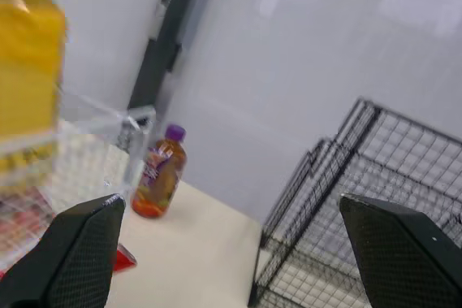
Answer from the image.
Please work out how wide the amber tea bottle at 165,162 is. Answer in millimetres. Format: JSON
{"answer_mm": 54}
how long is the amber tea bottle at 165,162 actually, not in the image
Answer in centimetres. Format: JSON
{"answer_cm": 15.1}
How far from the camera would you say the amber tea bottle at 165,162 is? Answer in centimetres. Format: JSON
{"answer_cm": 46.1}
